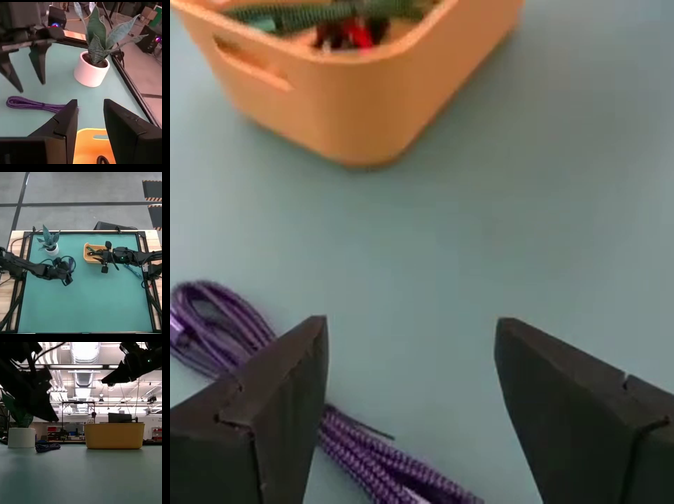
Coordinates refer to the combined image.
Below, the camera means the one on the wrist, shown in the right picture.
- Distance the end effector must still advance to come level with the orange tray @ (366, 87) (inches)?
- Close to 4.0 inches.
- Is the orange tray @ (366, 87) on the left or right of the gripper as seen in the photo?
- left
